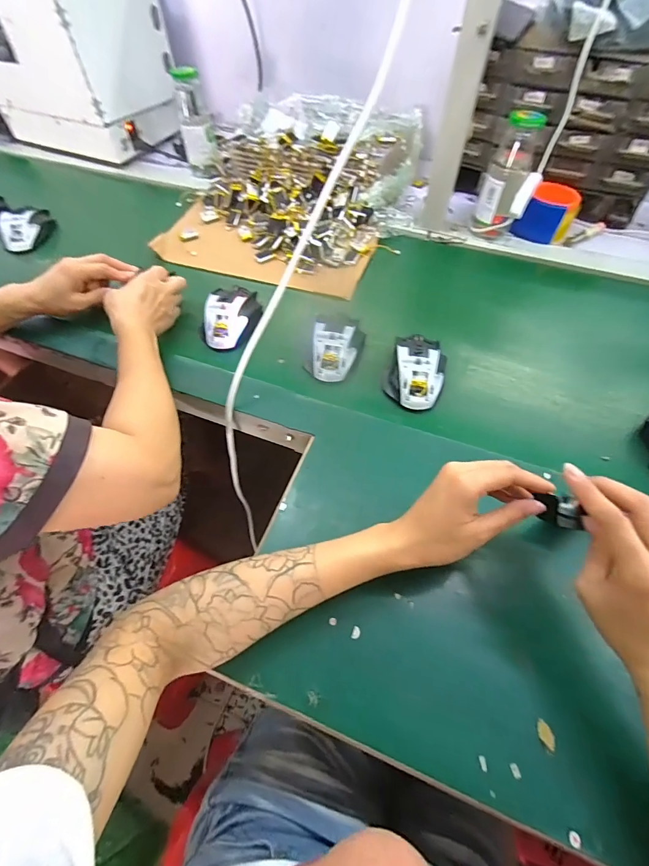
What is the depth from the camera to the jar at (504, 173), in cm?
62.3
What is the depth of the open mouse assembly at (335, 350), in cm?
51.9
